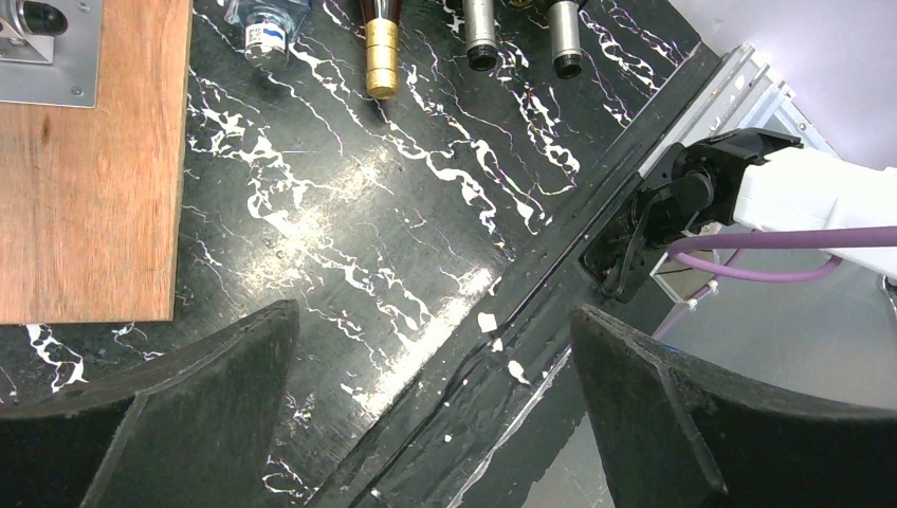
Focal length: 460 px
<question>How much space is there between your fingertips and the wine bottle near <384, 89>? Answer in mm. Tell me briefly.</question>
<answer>Around 307 millimetres, I'd say.</answer>
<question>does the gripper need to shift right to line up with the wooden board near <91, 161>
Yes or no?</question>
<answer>No</answer>
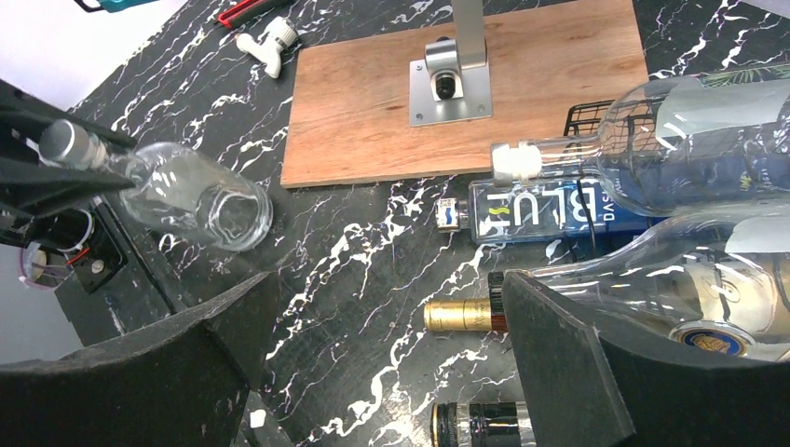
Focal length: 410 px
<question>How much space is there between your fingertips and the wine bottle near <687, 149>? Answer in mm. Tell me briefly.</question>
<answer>Around 210 millimetres, I'd say.</answer>
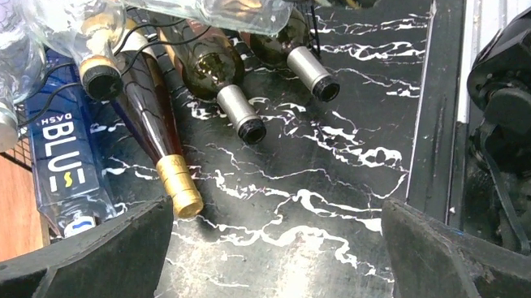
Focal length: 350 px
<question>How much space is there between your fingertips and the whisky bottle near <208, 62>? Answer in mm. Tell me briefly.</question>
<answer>Around 293 millimetres, I'd say.</answer>
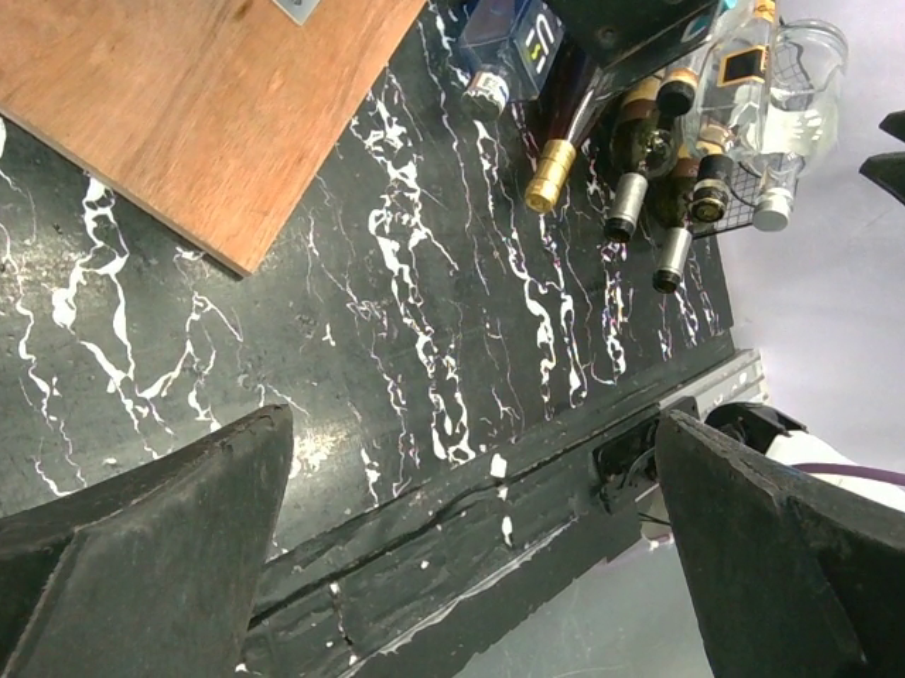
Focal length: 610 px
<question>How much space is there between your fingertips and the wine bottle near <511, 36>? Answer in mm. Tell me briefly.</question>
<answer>Around 410 millimetres, I'd say.</answer>
